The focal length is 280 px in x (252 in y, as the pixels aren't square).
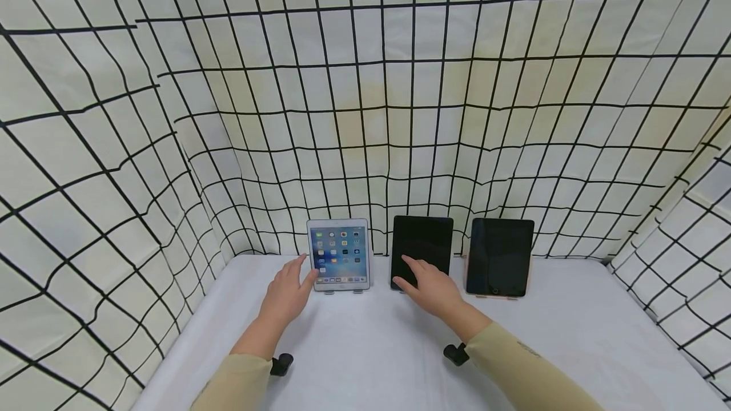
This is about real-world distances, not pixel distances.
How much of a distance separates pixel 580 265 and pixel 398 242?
49.4cm

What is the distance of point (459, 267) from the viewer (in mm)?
722

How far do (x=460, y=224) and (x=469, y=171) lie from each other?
0.161m

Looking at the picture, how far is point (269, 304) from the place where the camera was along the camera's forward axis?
0.489 metres

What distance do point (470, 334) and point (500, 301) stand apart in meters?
0.228

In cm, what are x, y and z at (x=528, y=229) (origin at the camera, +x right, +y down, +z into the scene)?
(33.1, 6.0, 61.2)

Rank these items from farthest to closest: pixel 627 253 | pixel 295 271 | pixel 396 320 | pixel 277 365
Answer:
pixel 627 253 > pixel 396 320 > pixel 295 271 > pixel 277 365

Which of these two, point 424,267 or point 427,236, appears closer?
point 424,267

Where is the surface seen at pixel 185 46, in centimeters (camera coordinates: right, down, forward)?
(-34.4, -31.4, 49.7)

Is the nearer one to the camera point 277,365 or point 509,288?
point 277,365

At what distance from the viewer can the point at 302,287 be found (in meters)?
0.520

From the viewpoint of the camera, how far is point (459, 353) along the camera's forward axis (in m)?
0.487

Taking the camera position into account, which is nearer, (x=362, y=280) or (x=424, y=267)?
(x=424, y=267)

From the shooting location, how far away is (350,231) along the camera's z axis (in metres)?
0.617

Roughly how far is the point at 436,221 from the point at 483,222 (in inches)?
4.19

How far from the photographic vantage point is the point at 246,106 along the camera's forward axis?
0.540 metres

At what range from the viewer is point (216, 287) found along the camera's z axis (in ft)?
2.182

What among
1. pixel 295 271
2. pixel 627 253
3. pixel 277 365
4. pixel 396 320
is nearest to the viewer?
pixel 277 365

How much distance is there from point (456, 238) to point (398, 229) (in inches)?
7.41

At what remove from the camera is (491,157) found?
61.5 cm

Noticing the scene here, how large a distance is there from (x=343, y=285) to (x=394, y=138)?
0.391 metres

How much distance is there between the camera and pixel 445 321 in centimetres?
47.9

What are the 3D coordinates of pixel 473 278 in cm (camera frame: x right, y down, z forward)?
(22.3, 19.2, 65.2)
